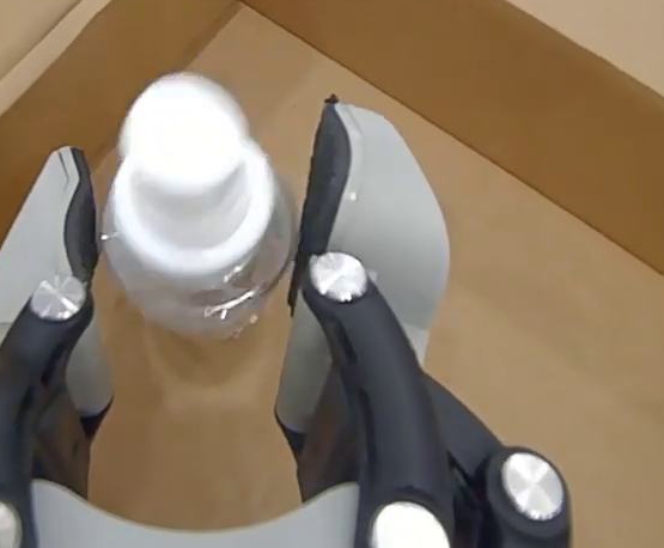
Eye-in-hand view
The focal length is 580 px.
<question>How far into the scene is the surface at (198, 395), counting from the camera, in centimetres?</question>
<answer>Approx. 19cm</answer>
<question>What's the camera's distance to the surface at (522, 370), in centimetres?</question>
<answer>Approx. 22cm</answer>
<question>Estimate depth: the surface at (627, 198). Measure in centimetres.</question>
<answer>Approx. 21cm</answer>
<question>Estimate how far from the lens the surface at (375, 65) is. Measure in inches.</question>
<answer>Approx. 8in</answer>
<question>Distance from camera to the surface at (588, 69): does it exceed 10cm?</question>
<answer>Yes</answer>
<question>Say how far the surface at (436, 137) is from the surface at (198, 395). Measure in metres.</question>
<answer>Approx. 0.13m</answer>
